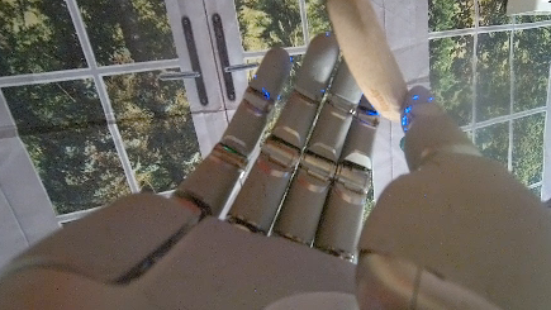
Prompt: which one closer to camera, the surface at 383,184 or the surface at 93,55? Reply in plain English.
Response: The closer one is the surface at 93,55.

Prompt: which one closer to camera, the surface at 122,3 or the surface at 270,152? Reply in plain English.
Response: The closer one is the surface at 270,152.

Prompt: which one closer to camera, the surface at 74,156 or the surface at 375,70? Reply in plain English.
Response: The closer one is the surface at 375,70.

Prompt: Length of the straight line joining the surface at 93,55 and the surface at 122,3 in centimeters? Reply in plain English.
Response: Close to 8.1 centimetres.

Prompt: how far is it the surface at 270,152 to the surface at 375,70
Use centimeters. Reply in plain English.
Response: About 5.0 centimetres apart.

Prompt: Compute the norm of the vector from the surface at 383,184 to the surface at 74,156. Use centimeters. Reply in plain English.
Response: About 55.8 centimetres, straight-line.

